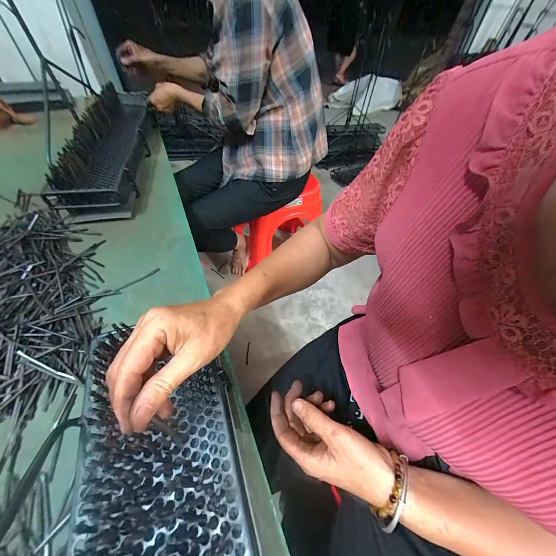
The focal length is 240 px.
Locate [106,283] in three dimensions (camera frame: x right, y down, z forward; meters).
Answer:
(-0.328, 0.010, 0.457)

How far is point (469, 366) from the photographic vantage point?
7.72 inches

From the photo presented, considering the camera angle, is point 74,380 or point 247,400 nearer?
point 74,380

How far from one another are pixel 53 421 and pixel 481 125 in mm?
551

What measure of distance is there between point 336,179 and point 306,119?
1.34m

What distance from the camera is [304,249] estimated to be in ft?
1.11

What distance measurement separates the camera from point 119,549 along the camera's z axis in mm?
195

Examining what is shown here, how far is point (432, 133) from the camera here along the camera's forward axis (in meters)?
0.19

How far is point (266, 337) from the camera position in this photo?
3.424 feet

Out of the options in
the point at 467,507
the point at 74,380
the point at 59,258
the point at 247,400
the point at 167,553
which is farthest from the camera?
the point at 247,400

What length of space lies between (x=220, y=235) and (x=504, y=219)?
80.4cm

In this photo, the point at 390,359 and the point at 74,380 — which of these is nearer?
the point at 390,359

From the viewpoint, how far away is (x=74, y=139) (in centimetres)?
57.1

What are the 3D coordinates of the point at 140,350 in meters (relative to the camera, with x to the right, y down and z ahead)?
(-0.104, 0.055, 0.181)

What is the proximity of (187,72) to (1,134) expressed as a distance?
650mm

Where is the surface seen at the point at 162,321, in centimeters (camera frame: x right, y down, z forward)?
(-9.1, 3.5, 18.8)

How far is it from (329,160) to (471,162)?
2.05 metres

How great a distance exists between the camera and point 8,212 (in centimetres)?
56.2

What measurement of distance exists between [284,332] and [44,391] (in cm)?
81.1

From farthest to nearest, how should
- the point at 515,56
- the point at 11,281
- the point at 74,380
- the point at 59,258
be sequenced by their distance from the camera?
the point at 59,258 → the point at 11,281 → the point at 74,380 → the point at 515,56

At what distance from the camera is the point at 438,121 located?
0.604ft

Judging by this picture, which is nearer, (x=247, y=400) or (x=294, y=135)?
(x=294, y=135)

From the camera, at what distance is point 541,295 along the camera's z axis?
0.541 ft
